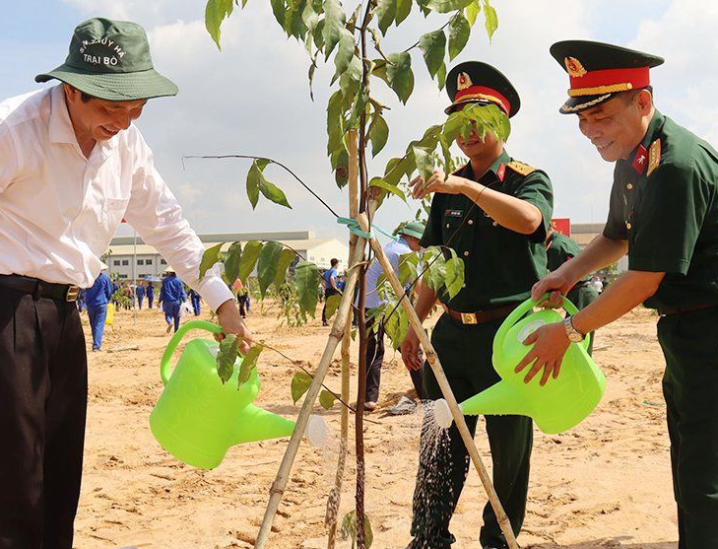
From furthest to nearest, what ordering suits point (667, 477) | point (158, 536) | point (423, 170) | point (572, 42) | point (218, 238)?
point (218, 238) → point (667, 477) → point (158, 536) → point (572, 42) → point (423, 170)

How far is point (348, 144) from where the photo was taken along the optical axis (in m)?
2.16

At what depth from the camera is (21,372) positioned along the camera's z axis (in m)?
2.14

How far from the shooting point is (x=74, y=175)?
2.24m

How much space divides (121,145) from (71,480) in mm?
1098

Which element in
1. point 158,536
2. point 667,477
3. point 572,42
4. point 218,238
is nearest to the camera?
point 572,42

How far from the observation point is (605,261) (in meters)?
2.73

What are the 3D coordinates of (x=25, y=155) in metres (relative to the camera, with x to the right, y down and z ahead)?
(-0.94, -0.33, 2.14)

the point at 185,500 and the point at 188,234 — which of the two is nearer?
the point at 188,234

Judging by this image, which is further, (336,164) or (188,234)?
(188,234)

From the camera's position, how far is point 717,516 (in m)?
2.19

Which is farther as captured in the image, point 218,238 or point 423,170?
point 218,238

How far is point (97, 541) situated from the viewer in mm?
3645

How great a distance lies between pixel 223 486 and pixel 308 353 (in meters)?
7.74

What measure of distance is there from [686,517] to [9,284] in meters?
2.13

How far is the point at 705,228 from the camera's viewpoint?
2.22 meters

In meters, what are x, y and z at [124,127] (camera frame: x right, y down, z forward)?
(-0.69, -0.43, 2.24)

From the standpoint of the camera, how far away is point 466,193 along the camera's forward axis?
2.58m

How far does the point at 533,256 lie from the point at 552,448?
2729 millimetres

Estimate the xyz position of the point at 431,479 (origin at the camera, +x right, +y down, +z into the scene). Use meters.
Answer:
(0.32, 0.90, 3.26)

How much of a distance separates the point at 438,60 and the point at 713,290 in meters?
1.04

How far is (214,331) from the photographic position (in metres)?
2.32

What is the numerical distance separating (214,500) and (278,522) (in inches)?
22.5
